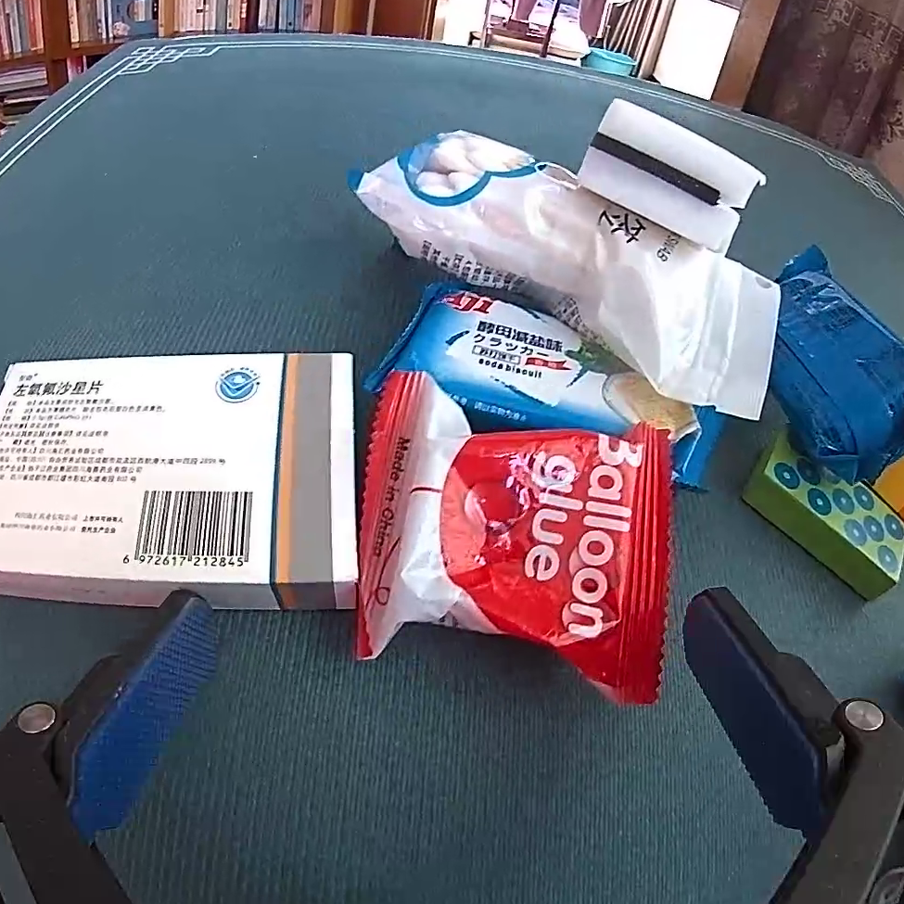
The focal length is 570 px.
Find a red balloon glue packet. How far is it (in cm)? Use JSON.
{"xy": [540, 536], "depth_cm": 11.3}
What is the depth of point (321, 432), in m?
0.130
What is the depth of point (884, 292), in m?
0.275
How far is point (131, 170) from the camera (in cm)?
23.2
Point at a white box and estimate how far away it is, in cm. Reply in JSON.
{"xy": [127, 481], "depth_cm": 11.3}
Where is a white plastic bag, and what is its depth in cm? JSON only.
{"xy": [467, 205], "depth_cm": 15.0}
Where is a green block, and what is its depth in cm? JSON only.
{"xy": [838, 519], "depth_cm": 14.3}
